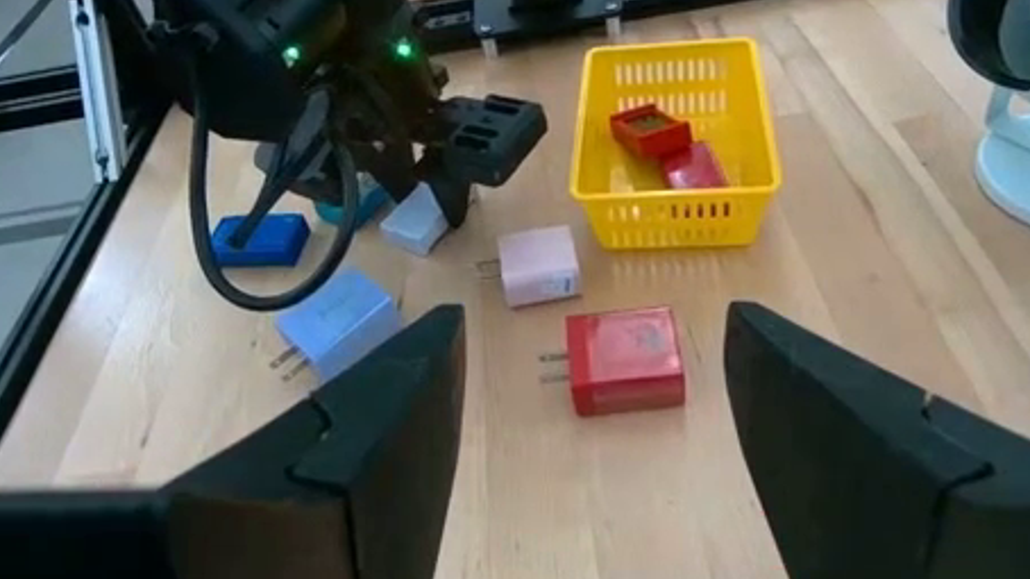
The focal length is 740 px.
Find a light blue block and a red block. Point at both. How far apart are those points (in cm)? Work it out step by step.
Light blue block: pixel (343, 321), depth ≈ 40.3 cm
Red block: pixel (625, 364), depth ≈ 35.5 cm
Difference in the image plane ≈ 14.9 cm
Depth difference = 40.3 - 35.5 = 4.8 cm
Straight-line distance = √(difference in the image plane² + depth difference²) = √(14.9² + 4.8²) = 15.7 cm
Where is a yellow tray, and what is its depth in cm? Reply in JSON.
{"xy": [697, 78], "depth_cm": 50.1}
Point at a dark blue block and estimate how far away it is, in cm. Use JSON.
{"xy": [273, 248], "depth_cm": 47.3}
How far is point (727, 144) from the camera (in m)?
0.497
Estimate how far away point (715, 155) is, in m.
0.493
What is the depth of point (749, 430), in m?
0.096
